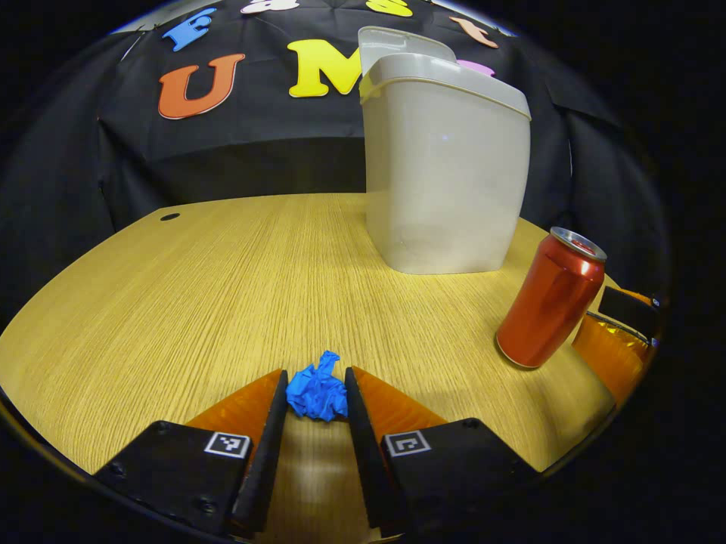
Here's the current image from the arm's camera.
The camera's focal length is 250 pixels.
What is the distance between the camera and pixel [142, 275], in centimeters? 21.7 cm
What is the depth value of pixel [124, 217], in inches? 20.0 in
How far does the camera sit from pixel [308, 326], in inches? 7.3 in
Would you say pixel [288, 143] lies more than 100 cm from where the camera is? no
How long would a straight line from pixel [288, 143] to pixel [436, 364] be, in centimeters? 65.2 cm
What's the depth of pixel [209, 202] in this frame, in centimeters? 55.3 cm
